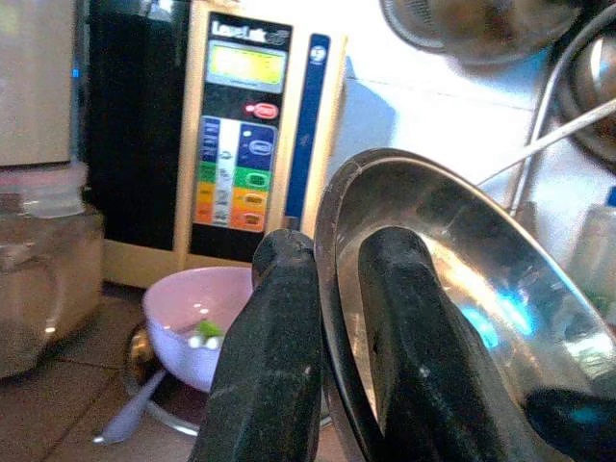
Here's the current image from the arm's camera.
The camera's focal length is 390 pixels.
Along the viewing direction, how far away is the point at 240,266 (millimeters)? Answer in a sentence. The point at 240,266 appears at a camera distance of 378 mm.
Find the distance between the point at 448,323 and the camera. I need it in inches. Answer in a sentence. The point at 448,323 appears at a camera distance of 2.6 in.
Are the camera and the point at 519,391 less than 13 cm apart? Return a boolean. False
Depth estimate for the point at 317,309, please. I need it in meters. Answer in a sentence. From where the picture was taken, the point at 317,309 is about 0.072 m away.
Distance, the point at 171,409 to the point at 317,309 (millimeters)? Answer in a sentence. The actual distance between the point at 171,409 and the point at 317,309 is close to 222 mm.
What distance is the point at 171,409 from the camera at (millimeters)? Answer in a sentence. The distance from the camera to the point at 171,409 is 248 mm.
